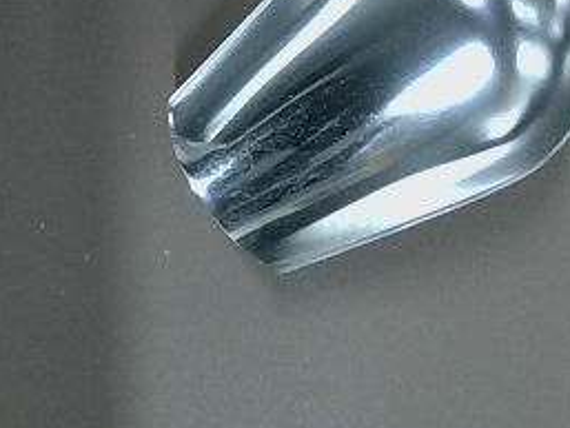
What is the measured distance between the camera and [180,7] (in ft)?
1.153

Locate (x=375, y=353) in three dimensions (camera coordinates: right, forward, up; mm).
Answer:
(32, 366, -49)

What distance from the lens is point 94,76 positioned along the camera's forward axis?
0.355 metres

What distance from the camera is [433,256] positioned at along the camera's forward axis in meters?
0.361

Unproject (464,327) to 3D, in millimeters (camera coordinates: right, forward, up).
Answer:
(63, 364, -40)

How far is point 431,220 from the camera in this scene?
1.179 ft

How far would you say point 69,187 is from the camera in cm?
36.0

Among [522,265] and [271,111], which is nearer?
[271,111]

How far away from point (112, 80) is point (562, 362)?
0.186 meters

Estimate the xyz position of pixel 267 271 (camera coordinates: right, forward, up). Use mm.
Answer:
(-6, 363, -20)

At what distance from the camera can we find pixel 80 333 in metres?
0.367

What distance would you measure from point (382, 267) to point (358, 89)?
0.066 meters

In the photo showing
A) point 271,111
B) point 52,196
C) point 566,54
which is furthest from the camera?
point 52,196

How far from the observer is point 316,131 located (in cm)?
33.9

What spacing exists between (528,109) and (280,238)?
94mm

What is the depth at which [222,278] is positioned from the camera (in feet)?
1.192

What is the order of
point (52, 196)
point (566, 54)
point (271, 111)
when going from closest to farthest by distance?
point (566, 54) < point (271, 111) < point (52, 196)

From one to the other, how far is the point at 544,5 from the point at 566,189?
0.073 m

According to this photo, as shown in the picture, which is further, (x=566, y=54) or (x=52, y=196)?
(x=52, y=196)

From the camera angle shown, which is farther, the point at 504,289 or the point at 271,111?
the point at 504,289

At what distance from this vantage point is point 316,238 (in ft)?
1.137

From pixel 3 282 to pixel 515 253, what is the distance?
0.584ft

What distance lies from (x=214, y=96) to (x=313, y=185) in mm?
44
